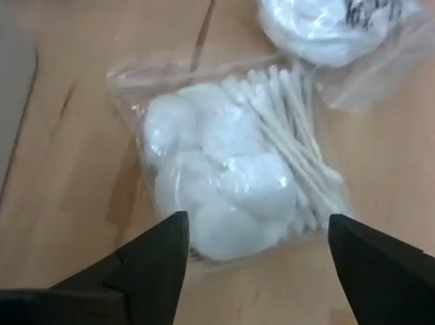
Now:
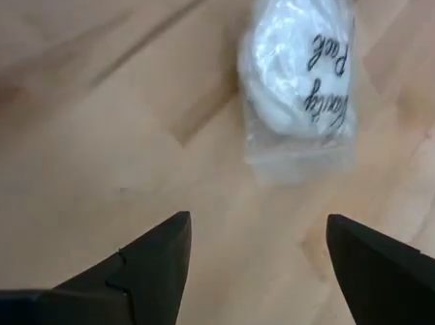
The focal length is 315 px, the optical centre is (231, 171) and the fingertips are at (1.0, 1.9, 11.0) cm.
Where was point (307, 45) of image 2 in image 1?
out of view
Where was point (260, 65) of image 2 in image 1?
[286, 25]
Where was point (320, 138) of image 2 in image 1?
[388, 37]
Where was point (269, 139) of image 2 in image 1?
[340, 74]
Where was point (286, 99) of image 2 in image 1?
[328, 33]
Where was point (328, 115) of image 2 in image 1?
[380, 12]
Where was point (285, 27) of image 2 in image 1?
out of view
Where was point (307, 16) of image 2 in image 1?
out of view
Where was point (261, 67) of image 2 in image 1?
[288, 26]
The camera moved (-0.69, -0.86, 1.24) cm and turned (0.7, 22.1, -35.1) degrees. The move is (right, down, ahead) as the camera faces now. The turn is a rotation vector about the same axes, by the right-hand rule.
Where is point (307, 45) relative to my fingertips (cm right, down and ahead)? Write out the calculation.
Match in image 1: out of view, so can't triangulate
Estimated depth: about 13.8 cm
Right of the camera = (x - centre x) * depth / focal length = (307 - 231) * 13.8 / 315 = 3.3 cm
Down from the camera = (y - centre y) * depth / focal length = (45 - 171) * 13.8 / 315 = -5.5 cm
From the fingertips = (right, down, depth) - fingertips = (3.3, -5.5, 13.8) - (1.0, 1.9, 11.0) = (2.3, -7.4, 2.8) cm
If I closed now, would that point be between the fingertips? no
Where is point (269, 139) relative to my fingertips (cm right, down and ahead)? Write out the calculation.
Match in image 1: (340, 74)
Lens distortion: small
Without the rotation = (340, 74) rotated by (-0.7, -22.1, 35.1) degrees = (253, 125)
Shift in x = 253 - 269 = -16 px
Pixels from centre = 253 - 231 = 22 px
Depth = (focal length * move right - pixels from centre * move ahead) / shift = (315 * (-0.69) - 22 * 1.24) / (-16) = (-217.35 - 27.28) / (-16) = -244.63 / (-16) = 15.3 cm
Right of the camera = (x - centre x) * depth / focal length = (269 - 231) * 15.3 / 315 = 1.8 cm
Down from the camera = (y - centre y) * depth / focal length = (139 - 171) * 15.3 / 315 = -1.6 cm
From the fingertips = (right, down, depth) - fingertips = (1.8, -1.6, 15.3) - (1.0, 1.9, 11.0) = (0.8, -3.5, 4.3) cm
If I closed now, would that point be between the fingertips? no
